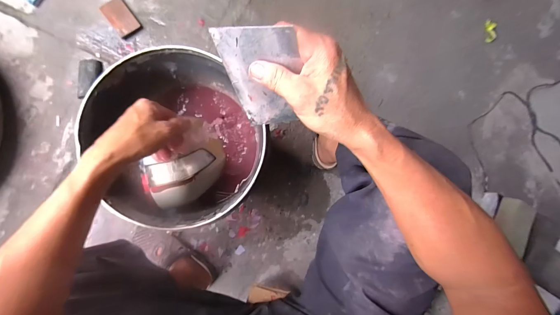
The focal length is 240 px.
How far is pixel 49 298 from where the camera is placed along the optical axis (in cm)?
24.9

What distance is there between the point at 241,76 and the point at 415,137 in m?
0.269

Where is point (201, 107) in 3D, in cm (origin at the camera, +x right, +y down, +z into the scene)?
(-18.4, -11.6, 56.8)

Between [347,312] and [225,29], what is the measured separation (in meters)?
0.420

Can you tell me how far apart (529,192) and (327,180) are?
2.471 feet

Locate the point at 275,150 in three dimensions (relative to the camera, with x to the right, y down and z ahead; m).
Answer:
(-0.014, -0.021, 0.766)

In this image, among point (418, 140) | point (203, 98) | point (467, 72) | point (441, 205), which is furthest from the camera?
point (467, 72)

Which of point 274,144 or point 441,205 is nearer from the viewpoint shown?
point 441,205

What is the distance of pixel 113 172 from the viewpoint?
0.297 metres

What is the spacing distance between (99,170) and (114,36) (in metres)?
0.677

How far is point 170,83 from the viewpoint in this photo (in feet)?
2.011

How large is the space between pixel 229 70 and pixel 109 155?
0.173 metres

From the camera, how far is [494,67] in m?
0.963

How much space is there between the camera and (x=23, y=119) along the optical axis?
70.3 centimetres

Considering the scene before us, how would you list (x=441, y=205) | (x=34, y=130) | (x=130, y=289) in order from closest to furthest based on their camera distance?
1. (x=441, y=205)
2. (x=130, y=289)
3. (x=34, y=130)

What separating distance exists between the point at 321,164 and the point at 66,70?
82.6cm

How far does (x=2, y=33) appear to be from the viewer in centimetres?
71.9

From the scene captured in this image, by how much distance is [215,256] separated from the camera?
73.2 cm

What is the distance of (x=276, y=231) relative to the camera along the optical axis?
766 mm

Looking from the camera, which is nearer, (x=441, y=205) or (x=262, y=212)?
(x=441, y=205)

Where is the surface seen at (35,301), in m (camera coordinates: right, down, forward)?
(-0.237, 0.140, 0.237)

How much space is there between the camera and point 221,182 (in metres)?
0.575

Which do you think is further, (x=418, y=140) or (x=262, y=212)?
(x=262, y=212)
